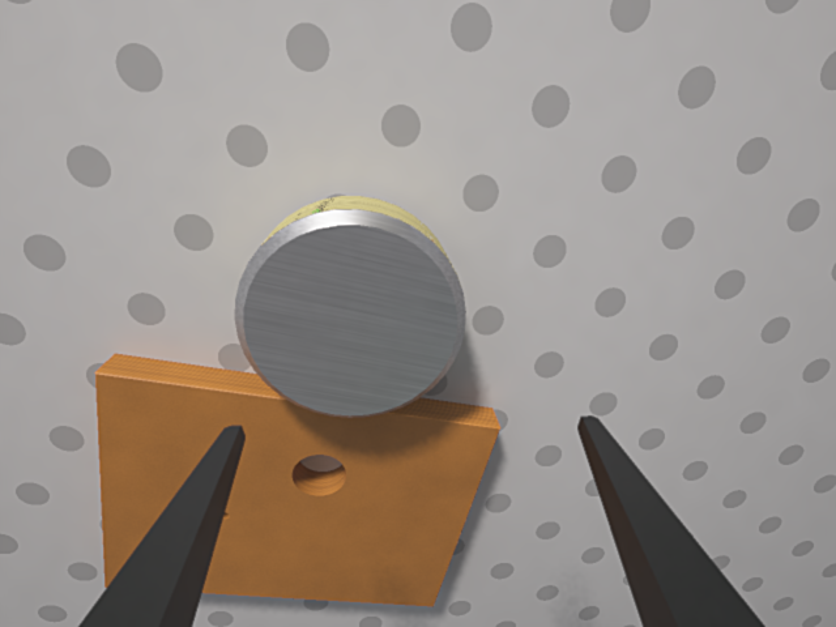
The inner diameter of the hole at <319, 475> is 26 millimetres.
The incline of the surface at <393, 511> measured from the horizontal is 0 deg.
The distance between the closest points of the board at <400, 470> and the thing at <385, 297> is 5 millimetres.
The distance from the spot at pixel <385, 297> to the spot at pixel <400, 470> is 100 millimetres.
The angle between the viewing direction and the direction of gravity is 25 deg.
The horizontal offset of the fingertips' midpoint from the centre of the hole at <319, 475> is 93 millimetres.
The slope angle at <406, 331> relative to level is 0 deg.
